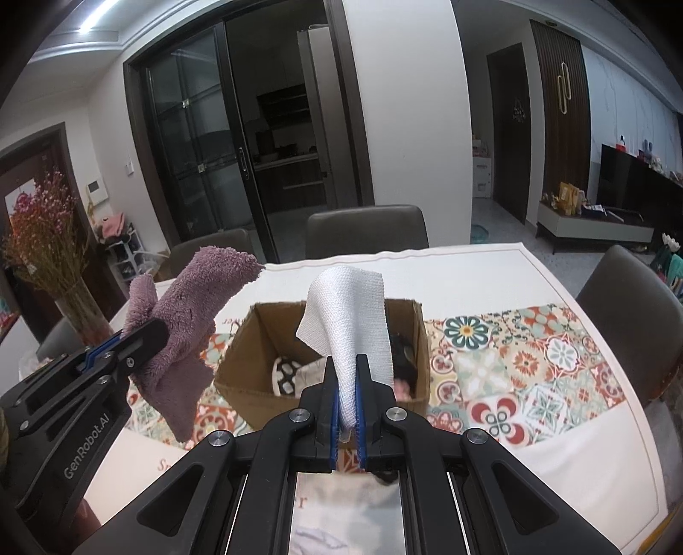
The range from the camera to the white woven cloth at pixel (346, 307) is 0.4ft.
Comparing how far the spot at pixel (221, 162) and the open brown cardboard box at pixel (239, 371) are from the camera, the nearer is the open brown cardboard box at pixel (239, 371).
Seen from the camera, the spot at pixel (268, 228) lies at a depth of 5.6ft.
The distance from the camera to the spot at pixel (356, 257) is 2.4ft.
